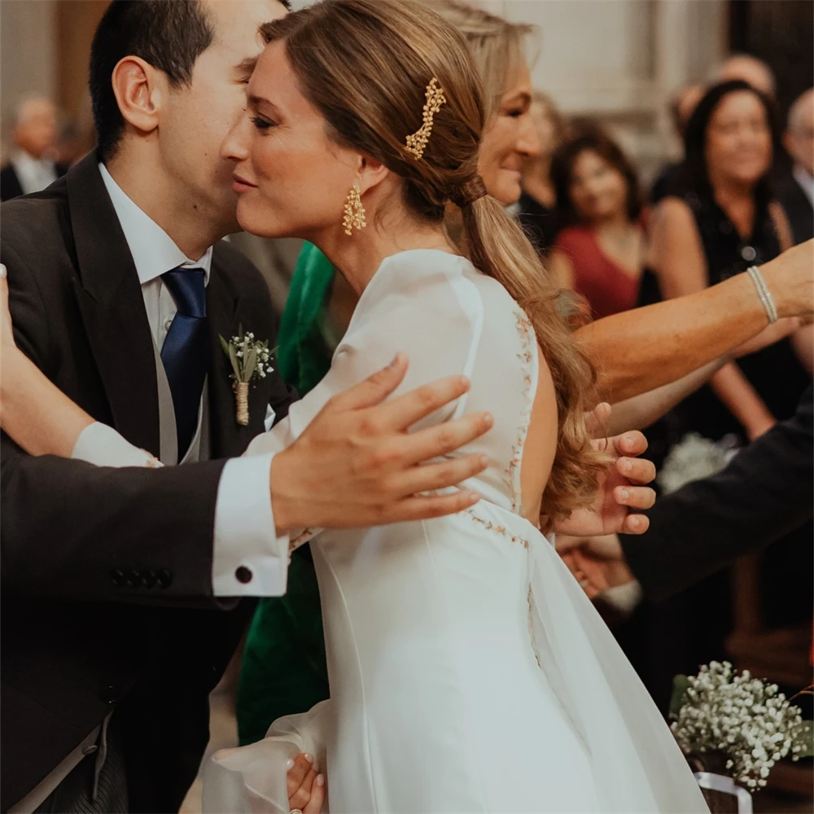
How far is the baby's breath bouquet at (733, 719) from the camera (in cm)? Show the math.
Opposite edges: (675, 678), (813, 756)
Physical size ~ 32.5 cm
Size in the image = sqrt((813 - 675)**2 + (756 - 678)**2) = 159 px
Focal length ~ 1230 px
Depth = focal length * physical size / size in the image = 1230 * 32.5 / 159 = 251.4 cm
